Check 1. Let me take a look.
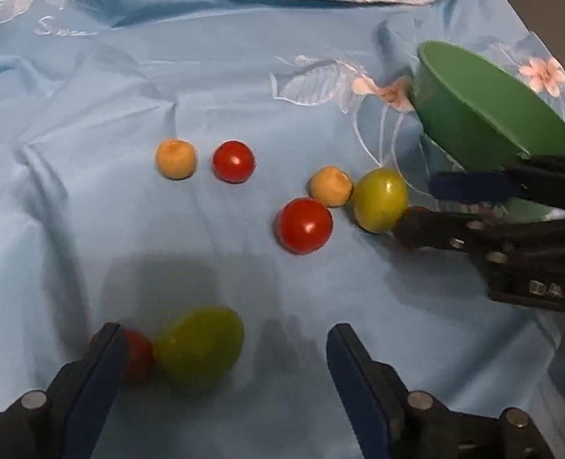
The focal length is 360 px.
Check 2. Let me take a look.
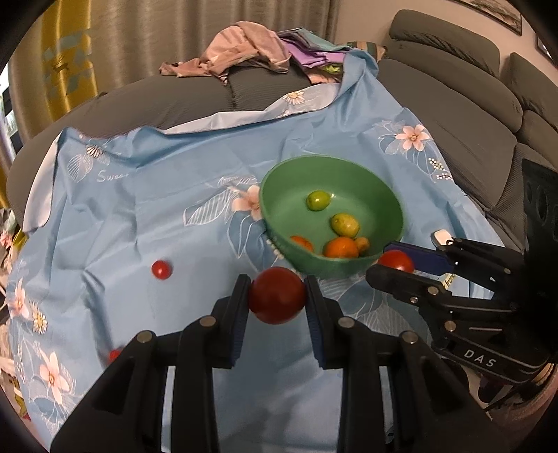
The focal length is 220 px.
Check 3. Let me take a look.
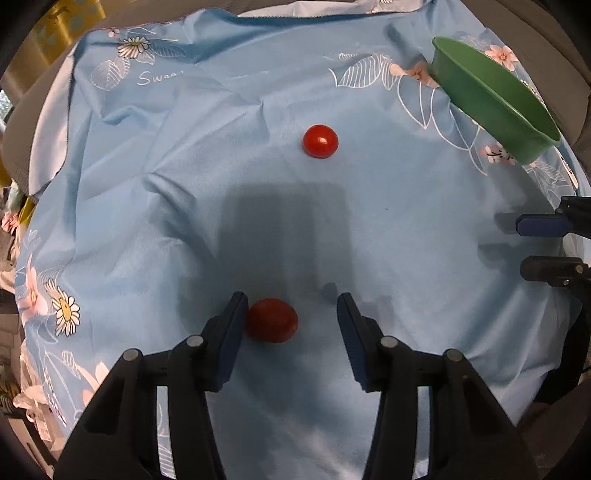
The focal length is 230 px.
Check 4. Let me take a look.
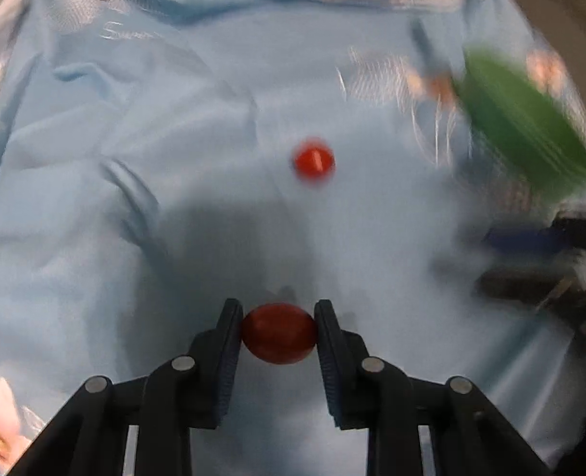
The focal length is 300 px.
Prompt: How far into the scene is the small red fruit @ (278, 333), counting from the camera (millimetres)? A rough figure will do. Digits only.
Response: 107

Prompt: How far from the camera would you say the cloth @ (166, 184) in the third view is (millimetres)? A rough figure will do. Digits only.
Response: 147

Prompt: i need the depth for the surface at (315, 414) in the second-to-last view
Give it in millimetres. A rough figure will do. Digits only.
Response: 107

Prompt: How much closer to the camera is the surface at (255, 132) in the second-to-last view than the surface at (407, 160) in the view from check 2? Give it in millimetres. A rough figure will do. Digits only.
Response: 366

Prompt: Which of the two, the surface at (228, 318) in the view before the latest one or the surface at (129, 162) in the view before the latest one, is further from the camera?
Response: surface at (129, 162) in the view before the latest one

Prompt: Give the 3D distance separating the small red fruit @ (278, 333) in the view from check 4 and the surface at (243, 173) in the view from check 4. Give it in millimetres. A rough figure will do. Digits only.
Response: 125

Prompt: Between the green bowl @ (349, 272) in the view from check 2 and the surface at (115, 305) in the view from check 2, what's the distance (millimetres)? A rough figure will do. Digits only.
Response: 329

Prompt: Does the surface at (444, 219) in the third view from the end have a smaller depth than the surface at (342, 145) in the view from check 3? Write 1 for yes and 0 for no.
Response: 0

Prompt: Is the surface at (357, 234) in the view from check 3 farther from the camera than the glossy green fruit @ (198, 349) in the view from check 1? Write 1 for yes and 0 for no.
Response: 1

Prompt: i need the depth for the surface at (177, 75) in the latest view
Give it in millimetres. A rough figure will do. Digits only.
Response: 206

